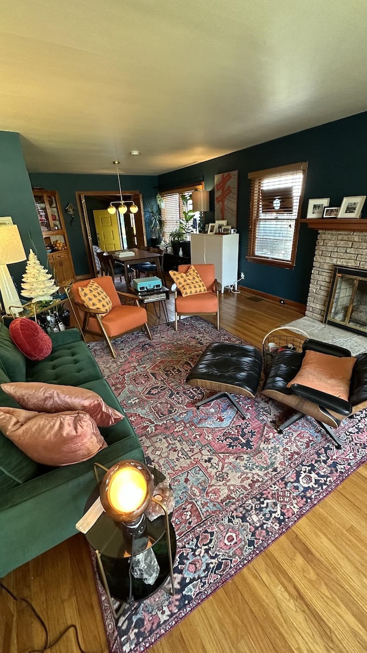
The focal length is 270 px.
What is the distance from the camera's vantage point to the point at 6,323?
8.53 ft

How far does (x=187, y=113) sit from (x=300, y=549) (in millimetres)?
3649

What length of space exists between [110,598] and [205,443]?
0.99 m

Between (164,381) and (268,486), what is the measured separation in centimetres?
130

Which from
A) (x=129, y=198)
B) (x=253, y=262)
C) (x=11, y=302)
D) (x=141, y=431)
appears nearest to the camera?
(x=141, y=431)

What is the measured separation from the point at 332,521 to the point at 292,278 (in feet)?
11.7

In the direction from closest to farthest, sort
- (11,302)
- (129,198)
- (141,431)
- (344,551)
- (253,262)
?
(344,551), (141,431), (11,302), (253,262), (129,198)

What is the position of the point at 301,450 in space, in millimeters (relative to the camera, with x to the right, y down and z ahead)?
(803, 842, 1821)

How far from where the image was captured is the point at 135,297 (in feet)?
11.0

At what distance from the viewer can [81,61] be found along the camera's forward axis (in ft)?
5.67

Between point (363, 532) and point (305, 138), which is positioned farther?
point (305, 138)

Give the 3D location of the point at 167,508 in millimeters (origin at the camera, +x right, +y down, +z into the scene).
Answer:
(-60, 674, 989)

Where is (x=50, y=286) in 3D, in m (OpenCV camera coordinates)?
(-1.61, -0.49, 3.24)

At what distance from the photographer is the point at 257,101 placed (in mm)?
2531

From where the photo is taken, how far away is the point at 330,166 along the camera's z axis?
11.4ft

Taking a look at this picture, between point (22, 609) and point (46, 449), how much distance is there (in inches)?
29.2

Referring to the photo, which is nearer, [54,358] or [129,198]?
[54,358]

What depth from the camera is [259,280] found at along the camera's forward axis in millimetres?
4980

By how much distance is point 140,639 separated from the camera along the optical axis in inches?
41.1

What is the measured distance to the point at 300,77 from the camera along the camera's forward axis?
2.09m

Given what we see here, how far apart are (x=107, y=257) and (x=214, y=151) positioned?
274cm

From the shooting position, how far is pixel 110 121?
292 centimetres

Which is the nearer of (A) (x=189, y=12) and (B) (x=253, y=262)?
(A) (x=189, y=12)
